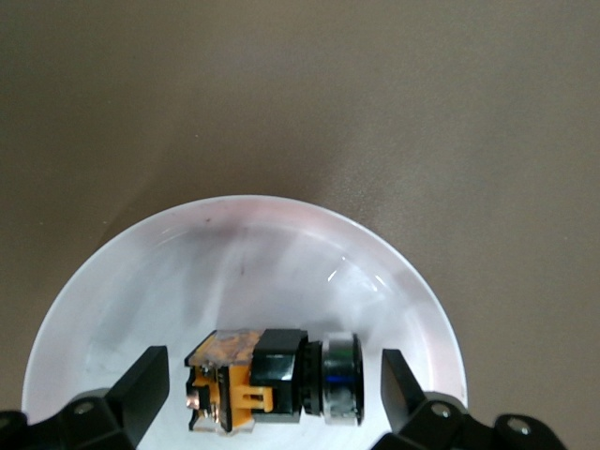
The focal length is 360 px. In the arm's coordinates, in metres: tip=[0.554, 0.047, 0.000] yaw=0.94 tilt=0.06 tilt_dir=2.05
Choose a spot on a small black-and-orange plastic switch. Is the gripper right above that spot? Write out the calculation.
Small black-and-orange plastic switch: at (273, 381)
Spot straight below the gripper: (278, 358)
Offset right in the image: about -0.002 m
Offset up in the image: about 0.006 m, after correcting for the viewing angle (in raw pixels, the point is below the landing spot)
Image right, in the arm's axes = (cos(yaw), sin(yaw)) = (cos(0.94), sin(0.94)) = (0.590, 0.808)
Image up, in the arm's axes = (-sin(yaw), cos(yaw)) = (-0.808, 0.590)
Move = offset right * image right + offset up * image up = -0.002 * (0.590, 0.808) + 0.006 * (-0.808, 0.590) = (-0.006, 0.002) m
Goal = tip + move = (0.554, 0.047) + (-0.006, 0.002) = (0.548, 0.049) m
Distance to move = sqrt((-0.006)^2 + 0.002^2) = 0.006 m
Lined up (within 0.02 m)? 0.006 < 0.02, so yes
